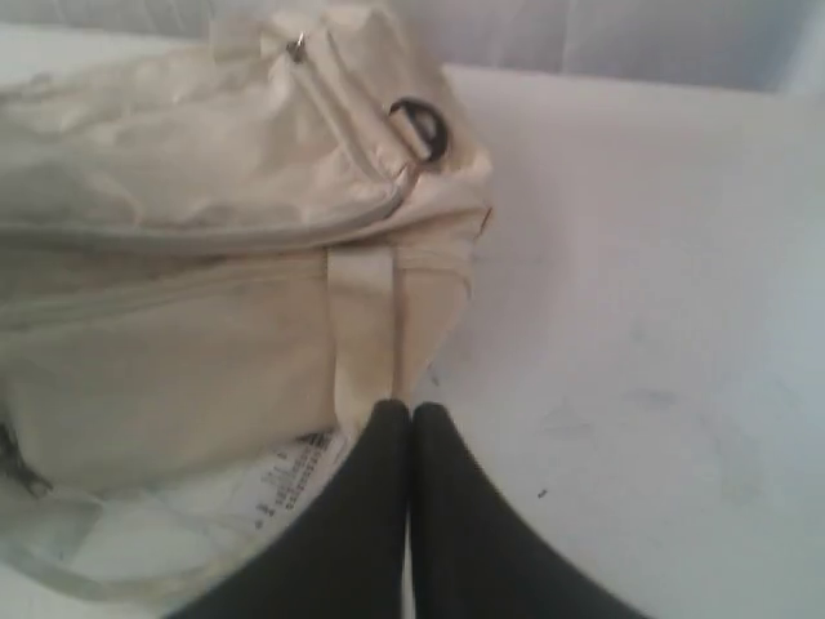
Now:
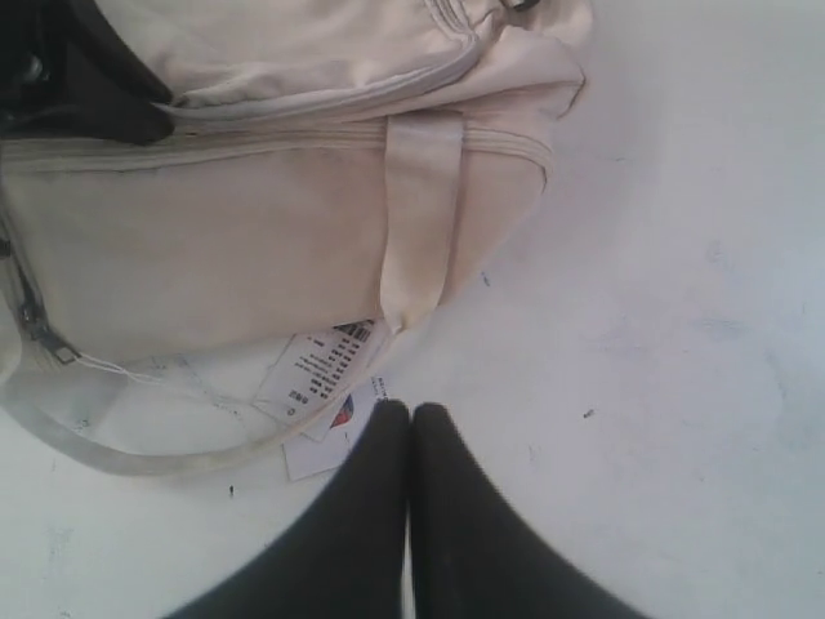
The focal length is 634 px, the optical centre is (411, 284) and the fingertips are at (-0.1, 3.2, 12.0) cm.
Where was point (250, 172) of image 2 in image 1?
[206, 302]
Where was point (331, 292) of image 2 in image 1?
[289, 404]
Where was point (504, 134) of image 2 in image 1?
[428, 254]
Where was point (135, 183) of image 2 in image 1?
[102, 327]
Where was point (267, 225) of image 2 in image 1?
[224, 348]
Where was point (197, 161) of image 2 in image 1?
[158, 296]
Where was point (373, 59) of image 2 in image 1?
[311, 204]
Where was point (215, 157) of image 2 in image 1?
[174, 292]
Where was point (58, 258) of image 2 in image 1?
[33, 400]
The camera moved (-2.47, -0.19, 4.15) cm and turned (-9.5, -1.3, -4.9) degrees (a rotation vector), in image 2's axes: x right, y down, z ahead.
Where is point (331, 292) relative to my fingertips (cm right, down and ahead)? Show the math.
Same point in image 1: (289, 404)
Lens distortion: small
Without the rotation = (289, 404) rotated by (9.5, 1.3, 4.9) degrees = (301, 287)
Shift in x = 301 − 331 = -30 px
Pixels from centre = 301 − 411 = -110 px
Depth = (focal length × move right − pixels from centre × move ahead) / shift = (634 × (-2.47) − (-110) × 4.15) / (-30) = (-1565.98 − (-456.5)) / (-30) = -1109.48 / (-30) = 37.0 cm
Right of the camera = (x − centre x) × depth / focal length = (331 − 411) × 37.0 / 634 = -4.7 cm
Down from the camera = (y − centre y) × depth / focal length = (292 − 284) × 37.0 / 634 = 0.5 cm
Offset = (right, down, depth) − fingertips = (-4.7, 0.5, 37.0) − (-0.1, 3.2, 12.0) = (-4.6, -2.7, 25.0) cm
Is that point where the fingertips would close? no
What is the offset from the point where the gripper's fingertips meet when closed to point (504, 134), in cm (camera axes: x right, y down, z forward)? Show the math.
Same point in image 1: (428, 254)
Lens distortion: small
Without the rotation = (428, 254) rotated by (9.5, 1.3, 4.9) degrees = (450, 149)
Shift in x = 450 − 504 = -54 px
Pixels from centre = 450 − 411 = 39 px
Depth = (focal length × move right − pixels from centre × move ahead) / shift = (634 × (-2.47) − 39 × 4.15) / (-54) = (-1565.98 − 161.85) / (-54) = -1727.83 / (-54) = 32.0 cm
Right of the camera = (x − centre x) × depth / focal length = (504 − 411) × 32.0 / 634 = 4.7 cm
Down from the camera = (y − centre y) × depth / focal length = (134 − 284) × 32.0 / 634 = -7.6 cm
Offset = (right, down, depth) − fingertips = (4.7, -7.6, 32.0) − (-0.1, 3.2, 12.0) = (4.8, -10.8, 20.0) cm
Is that point where the fingertips would close? no
